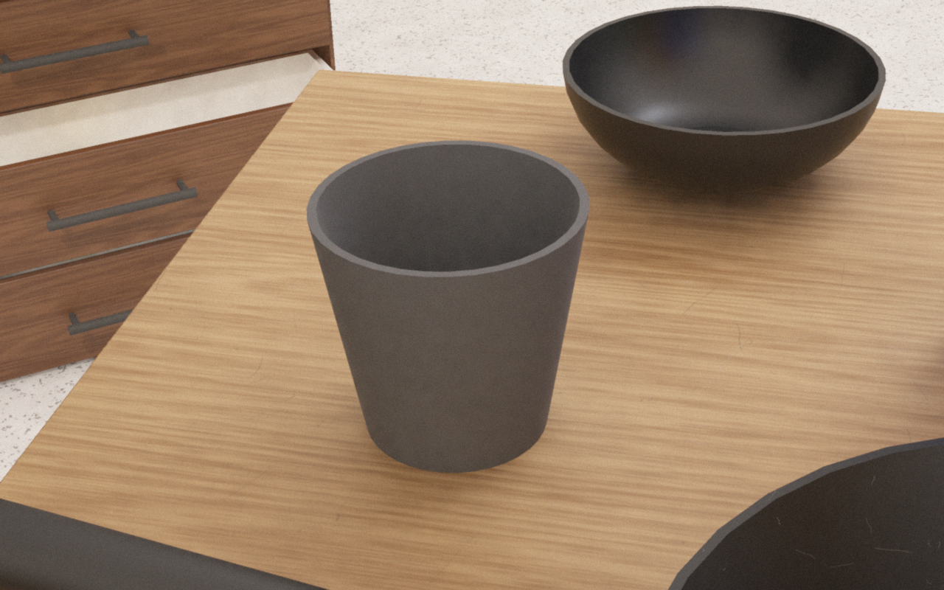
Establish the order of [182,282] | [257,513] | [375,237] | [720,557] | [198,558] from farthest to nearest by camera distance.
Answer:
[182,282] > [375,237] > [257,513] > [720,557] > [198,558]

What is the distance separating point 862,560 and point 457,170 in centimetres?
18.8

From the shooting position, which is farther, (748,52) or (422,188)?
(748,52)

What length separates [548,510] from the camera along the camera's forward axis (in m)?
0.477

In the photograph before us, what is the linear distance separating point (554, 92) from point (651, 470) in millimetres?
297

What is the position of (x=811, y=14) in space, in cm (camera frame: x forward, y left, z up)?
(255.4, -57.5, 47.5)

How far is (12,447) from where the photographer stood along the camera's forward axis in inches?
62.87

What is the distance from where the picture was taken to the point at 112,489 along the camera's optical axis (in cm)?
49.3

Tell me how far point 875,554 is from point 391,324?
15.5 cm

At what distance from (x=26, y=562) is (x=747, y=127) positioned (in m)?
0.431

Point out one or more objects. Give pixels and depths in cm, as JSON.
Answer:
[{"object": "cup", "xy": [451, 332], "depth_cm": 45.3}]

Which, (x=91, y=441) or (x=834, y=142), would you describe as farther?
(x=834, y=142)

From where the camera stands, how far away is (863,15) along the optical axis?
8.348 ft

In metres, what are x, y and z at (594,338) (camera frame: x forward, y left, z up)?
(0.560, -0.046, -0.016)

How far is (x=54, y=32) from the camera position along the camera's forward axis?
1.659 m

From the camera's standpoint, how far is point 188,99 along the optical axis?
1831mm

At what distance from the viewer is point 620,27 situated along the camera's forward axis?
27.54 inches

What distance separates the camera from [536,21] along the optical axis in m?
2.564
